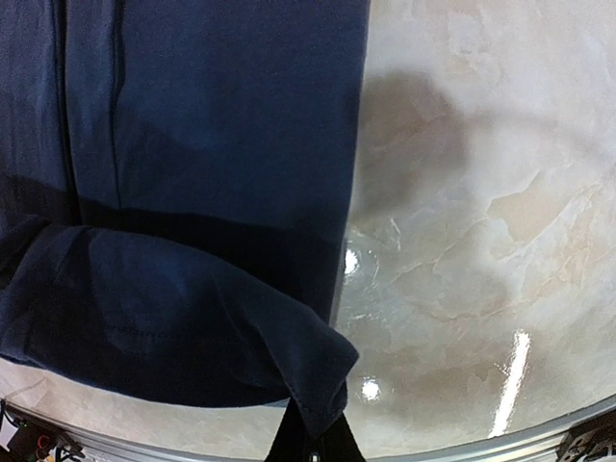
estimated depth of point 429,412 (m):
0.183
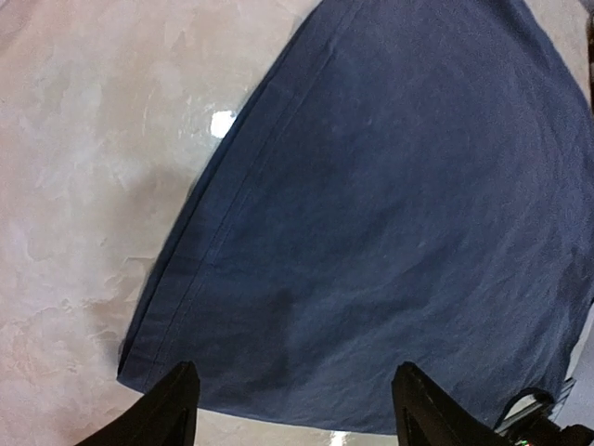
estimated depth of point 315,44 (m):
0.181
